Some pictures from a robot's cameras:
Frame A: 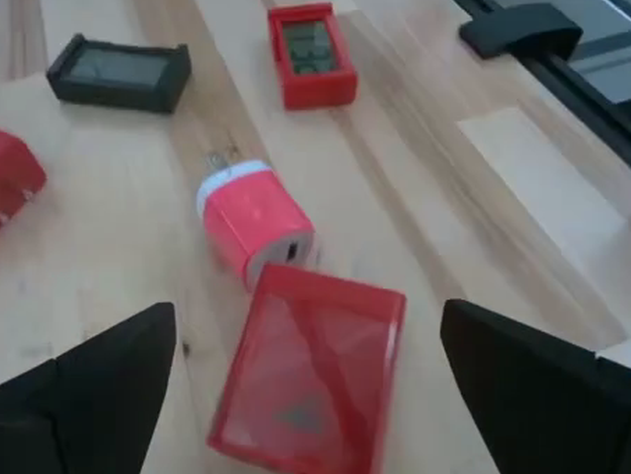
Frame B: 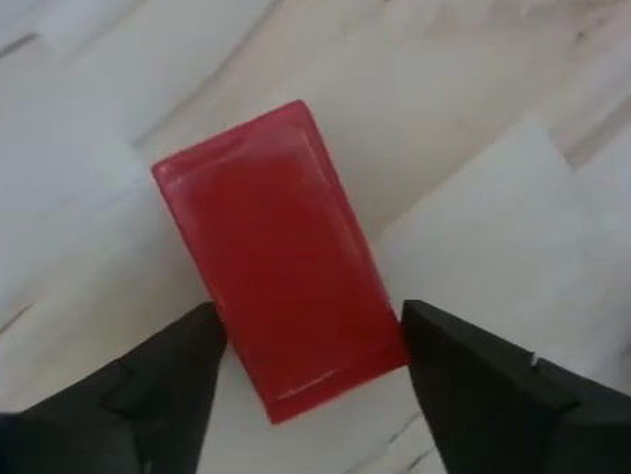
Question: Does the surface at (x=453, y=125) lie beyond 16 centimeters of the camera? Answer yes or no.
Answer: no

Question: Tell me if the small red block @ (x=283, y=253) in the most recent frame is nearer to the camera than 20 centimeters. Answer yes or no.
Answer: yes

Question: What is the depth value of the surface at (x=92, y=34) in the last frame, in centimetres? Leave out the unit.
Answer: 9.7

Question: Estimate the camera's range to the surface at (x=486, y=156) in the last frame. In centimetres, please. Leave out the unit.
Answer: 11.9

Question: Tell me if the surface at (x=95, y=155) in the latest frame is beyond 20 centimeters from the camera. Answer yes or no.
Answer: no

